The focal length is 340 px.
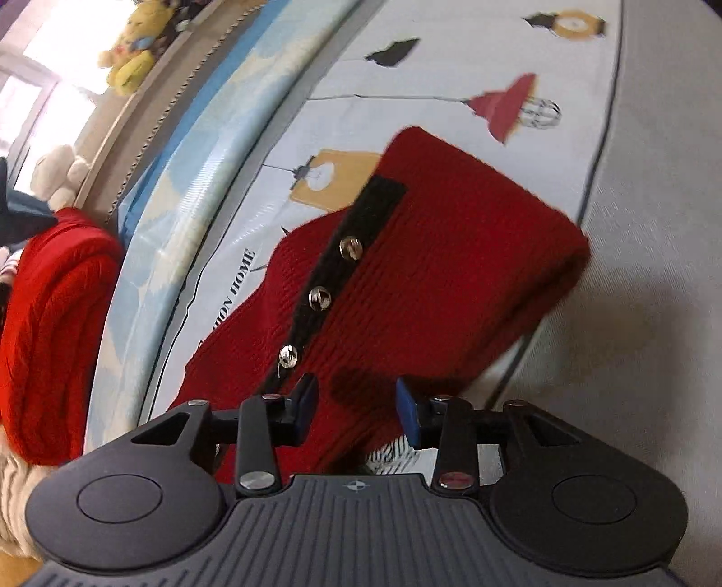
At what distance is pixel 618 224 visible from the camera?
13.5 cm

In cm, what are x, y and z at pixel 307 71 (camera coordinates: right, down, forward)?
(-6.8, -30.9, 36.7)

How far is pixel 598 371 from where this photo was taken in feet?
0.416

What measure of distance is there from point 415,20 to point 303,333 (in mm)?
371

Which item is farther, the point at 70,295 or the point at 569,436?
the point at 70,295

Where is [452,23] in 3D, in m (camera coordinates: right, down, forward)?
(0.096, -0.286, 0.244)

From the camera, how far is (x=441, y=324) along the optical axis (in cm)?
13.6

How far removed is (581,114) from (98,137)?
1300mm

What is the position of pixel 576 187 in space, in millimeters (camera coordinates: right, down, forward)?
(123, -65, 152)

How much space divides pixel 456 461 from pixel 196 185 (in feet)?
1.538

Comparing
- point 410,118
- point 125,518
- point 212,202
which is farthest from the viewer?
point 212,202

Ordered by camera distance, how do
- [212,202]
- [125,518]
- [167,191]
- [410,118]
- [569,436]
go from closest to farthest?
[125,518]
[569,436]
[410,118]
[212,202]
[167,191]

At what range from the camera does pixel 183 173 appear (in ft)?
1.501

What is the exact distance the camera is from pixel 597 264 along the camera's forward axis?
0.138 metres

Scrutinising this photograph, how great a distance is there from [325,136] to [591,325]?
0.891 ft

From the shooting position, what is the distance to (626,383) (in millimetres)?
117

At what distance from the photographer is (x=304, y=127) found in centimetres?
31.8

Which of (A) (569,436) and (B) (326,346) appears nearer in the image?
(A) (569,436)

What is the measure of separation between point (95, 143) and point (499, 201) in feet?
4.178

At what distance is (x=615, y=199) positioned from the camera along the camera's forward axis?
137 mm

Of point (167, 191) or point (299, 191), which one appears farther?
point (167, 191)

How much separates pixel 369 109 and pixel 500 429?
280 mm

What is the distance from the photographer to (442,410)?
92mm
